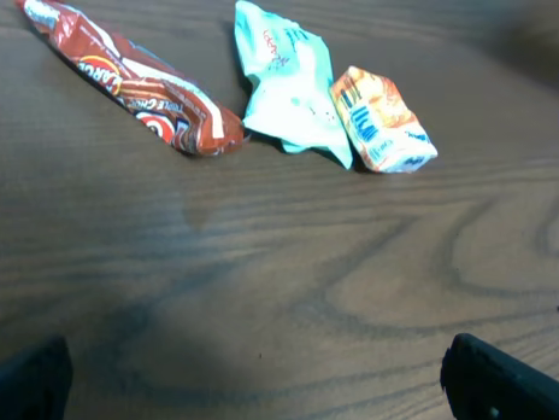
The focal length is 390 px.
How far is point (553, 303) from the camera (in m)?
0.271
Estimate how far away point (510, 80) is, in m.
0.401
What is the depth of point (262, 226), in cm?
23.0
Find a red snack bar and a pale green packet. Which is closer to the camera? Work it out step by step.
Red snack bar: at (196, 126), depth ≈ 21.8 cm
Pale green packet: at (282, 52), depth ≈ 26.8 cm
Compare the depths: 21.8 < 26.8
Closer: red snack bar
